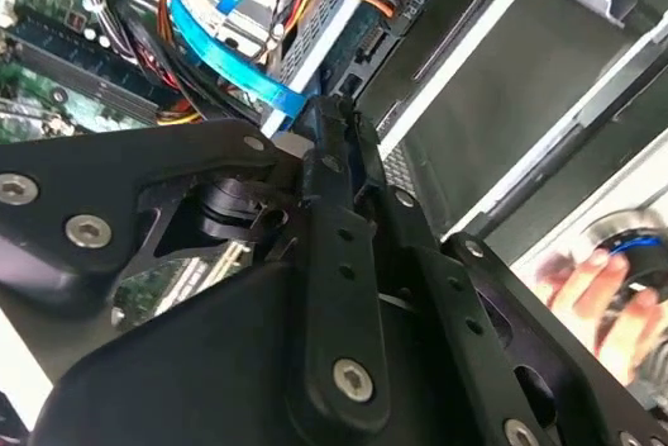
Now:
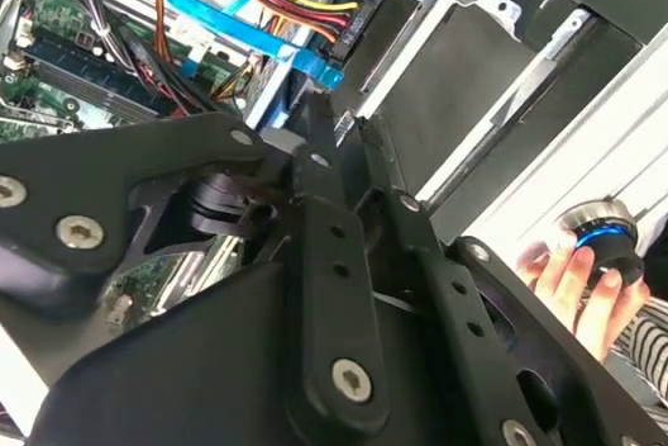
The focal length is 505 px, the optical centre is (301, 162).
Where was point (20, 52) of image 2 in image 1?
[1, 33]
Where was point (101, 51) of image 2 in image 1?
[95, 34]
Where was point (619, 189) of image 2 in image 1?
[654, 197]
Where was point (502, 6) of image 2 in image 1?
out of view
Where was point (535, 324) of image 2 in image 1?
on the gripper
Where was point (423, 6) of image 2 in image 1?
out of view
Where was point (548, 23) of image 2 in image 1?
out of view
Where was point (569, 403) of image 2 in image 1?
on the gripper
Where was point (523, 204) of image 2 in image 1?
hidden
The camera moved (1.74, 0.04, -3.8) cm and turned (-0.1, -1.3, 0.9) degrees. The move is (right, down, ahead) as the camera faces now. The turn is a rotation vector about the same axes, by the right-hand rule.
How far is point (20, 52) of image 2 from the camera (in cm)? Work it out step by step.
Same point in image 1: (1, 33)
Lens distortion: small
Without the rotation = (1, 33) rotated by (0.1, 1.3, -0.9) degrees = (14, 38)
Shift in y = 38 - 52 = -14 px
Pixels from centre = 38 - 162 = -124 px
Depth = (focal length * move down - pixels from centre * move ahead) / shift = (505 * 0.04 - (-124) * (-3.8)) / (-14) = (20.2 - 471.2) / (-14) = -451 / (-14) = 32.2 cm
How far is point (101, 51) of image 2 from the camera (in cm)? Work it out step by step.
Same point in image 1: (95, 34)
Lens distortion: small
Without the rotation = (95, 34) rotated by (0.1, 1.3, -0.9) degrees = (106, 37)
Shift in y = 37 - 51 = -14 px
Pixels from centre = 37 - 162 = -125 px
Depth = (focal length * move down - pixels from centre * move ahead) / shift = (505 * 0.04 - (-125) * (-3.8)) / (-14) = (20.2 - 475) / (-14) = -454.8 / (-14) = 32.5 cm
